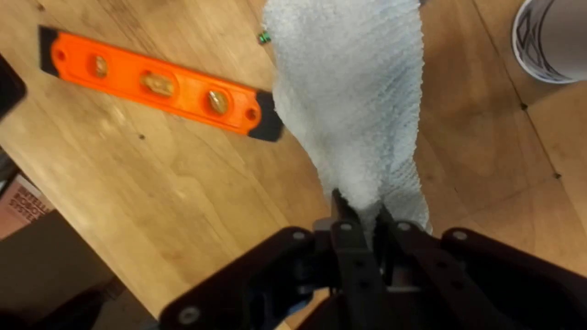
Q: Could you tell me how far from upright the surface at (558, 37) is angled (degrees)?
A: 6 deg
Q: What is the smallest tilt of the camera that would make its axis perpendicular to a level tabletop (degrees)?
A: 22 deg
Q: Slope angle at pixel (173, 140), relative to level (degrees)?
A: 0 deg
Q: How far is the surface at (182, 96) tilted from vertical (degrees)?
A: 86 deg
